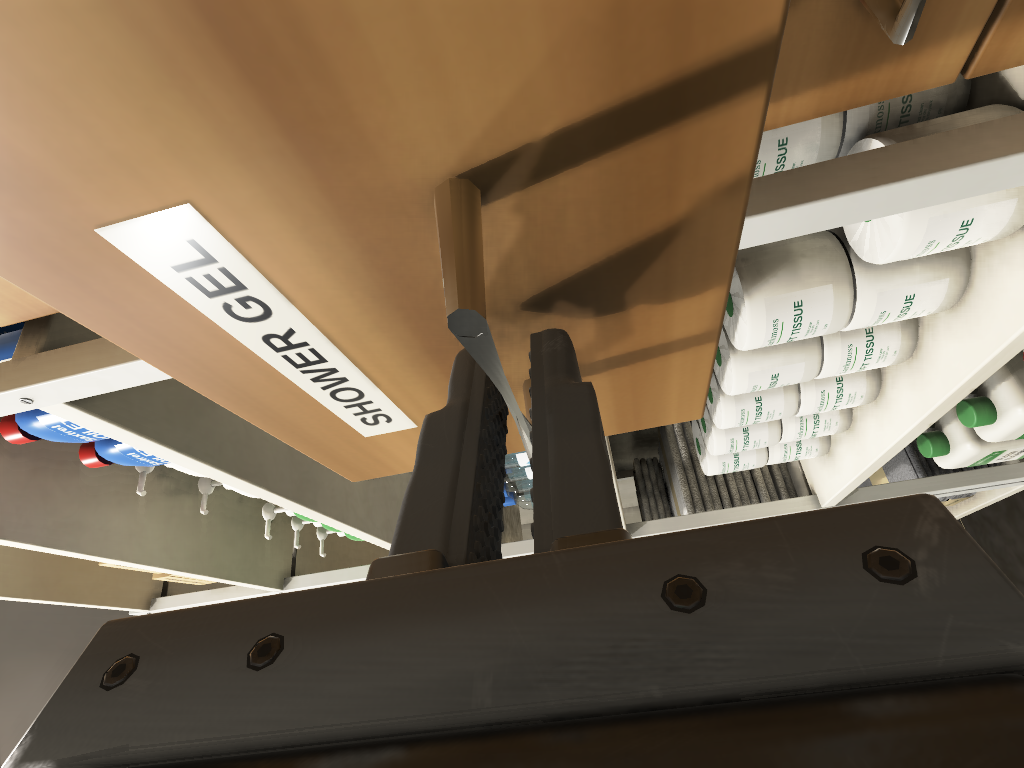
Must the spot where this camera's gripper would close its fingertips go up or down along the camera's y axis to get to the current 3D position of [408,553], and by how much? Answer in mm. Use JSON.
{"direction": "down", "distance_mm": 32}

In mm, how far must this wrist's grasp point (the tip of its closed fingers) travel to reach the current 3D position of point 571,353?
23

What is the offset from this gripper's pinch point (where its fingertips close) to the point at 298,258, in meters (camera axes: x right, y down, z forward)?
(-0.051, -0.024, -0.030)

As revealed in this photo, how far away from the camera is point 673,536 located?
0.216 feet

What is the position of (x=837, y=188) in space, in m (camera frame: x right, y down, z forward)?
(0.176, -0.106, 0.295)

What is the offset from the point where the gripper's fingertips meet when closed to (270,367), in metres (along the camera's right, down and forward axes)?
(-0.074, 0.000, 0.009)

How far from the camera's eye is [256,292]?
13.3 centimetres

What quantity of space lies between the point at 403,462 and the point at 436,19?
0.19 metres

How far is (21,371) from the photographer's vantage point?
0.38 metres

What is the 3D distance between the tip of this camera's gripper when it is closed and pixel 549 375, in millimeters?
28

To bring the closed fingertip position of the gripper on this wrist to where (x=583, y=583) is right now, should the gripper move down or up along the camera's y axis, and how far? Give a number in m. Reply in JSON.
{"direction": "down", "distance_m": 0.028}

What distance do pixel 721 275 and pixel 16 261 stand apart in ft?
0.54

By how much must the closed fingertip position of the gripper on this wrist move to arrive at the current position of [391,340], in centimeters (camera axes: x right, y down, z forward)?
(-3.7, -0.8, 0.4)

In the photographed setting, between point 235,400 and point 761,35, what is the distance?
0.17 metres

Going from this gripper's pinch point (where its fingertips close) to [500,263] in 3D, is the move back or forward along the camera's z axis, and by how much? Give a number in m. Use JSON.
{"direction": "back", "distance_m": 0.021}

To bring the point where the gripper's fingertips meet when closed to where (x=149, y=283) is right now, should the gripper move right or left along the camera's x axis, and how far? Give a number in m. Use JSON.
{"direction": "left", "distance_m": 0.086}

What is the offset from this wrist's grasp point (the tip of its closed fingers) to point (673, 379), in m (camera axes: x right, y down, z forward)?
(0.057, 0.003, 0.045)

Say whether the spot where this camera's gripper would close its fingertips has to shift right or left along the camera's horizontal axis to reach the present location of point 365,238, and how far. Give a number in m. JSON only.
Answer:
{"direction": "left", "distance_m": 0.034}

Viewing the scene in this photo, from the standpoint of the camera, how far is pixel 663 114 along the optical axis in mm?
101

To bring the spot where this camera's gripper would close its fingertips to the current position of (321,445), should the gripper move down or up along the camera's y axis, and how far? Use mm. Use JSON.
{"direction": "down", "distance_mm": 29}
